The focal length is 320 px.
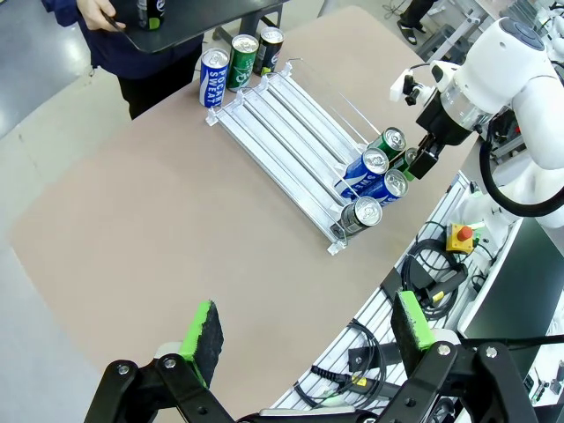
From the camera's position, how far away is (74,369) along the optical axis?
1.117m

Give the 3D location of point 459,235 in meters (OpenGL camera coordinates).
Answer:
(0.508, -0.057, -0.808)

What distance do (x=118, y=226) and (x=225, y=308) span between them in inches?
9.74

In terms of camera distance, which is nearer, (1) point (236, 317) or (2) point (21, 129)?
(1) point (236, 317)

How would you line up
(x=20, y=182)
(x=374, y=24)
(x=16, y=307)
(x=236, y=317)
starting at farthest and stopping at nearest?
1. (x=20, y=182)
2. (x=16, y=307)
3. (x=374, y=24)
4. (x=236, y=317)

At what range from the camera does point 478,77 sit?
336mm

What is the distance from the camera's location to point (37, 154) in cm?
132.1

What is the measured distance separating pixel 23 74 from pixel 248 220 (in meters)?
1.980

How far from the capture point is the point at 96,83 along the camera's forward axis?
1511 mm

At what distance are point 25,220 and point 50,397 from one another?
45.82 inches

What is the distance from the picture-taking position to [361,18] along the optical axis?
869 millimetres

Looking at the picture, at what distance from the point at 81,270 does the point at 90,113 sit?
52.93 inches

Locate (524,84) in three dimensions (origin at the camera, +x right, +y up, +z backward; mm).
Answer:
(318, 171, -302)

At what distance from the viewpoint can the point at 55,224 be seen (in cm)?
50.3

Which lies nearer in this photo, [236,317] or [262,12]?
[236,317]

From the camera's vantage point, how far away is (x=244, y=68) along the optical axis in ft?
1.950

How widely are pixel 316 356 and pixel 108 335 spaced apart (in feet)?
1.260

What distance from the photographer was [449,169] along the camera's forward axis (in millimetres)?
775

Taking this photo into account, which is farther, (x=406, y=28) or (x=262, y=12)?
(x=406, y=28)

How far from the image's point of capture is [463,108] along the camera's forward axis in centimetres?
38.5

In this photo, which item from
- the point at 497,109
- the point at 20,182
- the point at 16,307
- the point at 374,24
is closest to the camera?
the point at 497,109

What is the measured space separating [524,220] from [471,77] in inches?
35.11

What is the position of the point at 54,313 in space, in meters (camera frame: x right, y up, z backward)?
(-0.415, -0.179, -0.461)
